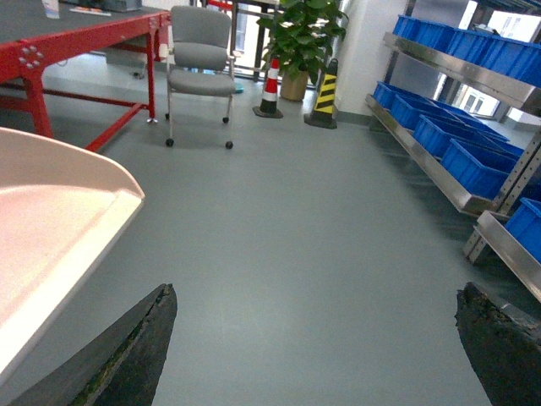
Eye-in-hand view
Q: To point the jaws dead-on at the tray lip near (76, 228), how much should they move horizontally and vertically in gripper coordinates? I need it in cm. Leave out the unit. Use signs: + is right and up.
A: (-16.5, -7.2)
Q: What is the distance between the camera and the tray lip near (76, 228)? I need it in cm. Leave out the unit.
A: 26.0
